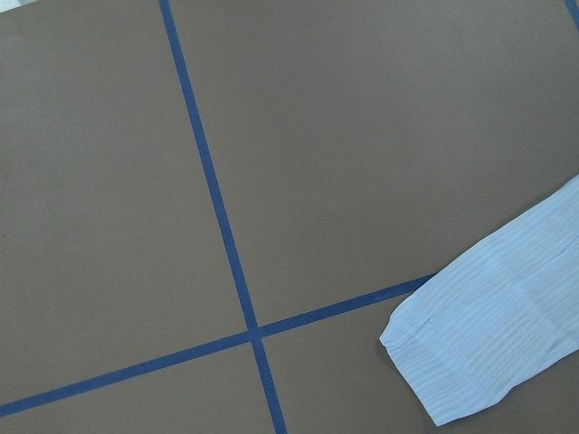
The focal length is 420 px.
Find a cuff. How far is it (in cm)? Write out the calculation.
Pixel: (479, 353)
Endpoints: (471, 248), (551, 365)
Apparent span = √((551 - 471)² + (365 - 248)²) = 142 px
Physical span ≈ 12.3 cm
Depth = focal length · physical span / apparent span = 420 · 12.3 / 142 = 36.4 cm
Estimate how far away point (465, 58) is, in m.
0.42
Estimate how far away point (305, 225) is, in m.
0.40
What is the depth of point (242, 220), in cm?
40.5
